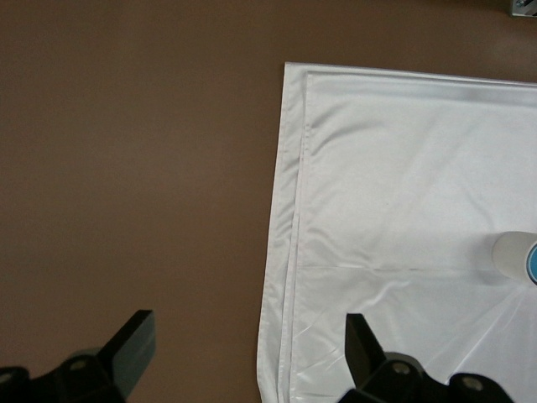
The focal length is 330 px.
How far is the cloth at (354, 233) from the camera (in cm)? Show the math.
Real size ≈ 42.8 cm
Edges: (269, 233), (498, 233)
Size in the image = 498 − 269 = 229 px
Depth = focal length × real size / size in the image = 330 × 42.8 / 229 = 61.7 cm
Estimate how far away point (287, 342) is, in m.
0.611
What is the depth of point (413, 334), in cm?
61.0
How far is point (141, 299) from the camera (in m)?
0.611
